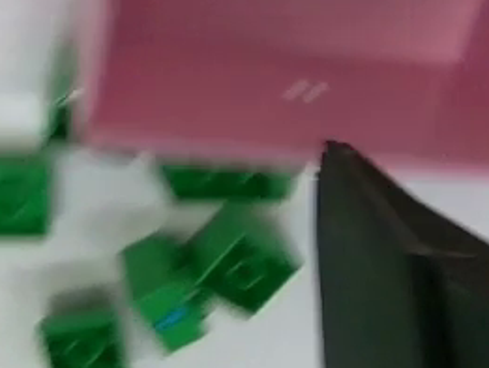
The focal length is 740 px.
The green brick at pixel (242, 261): how wide? Tell me briefly. 3.7 cm
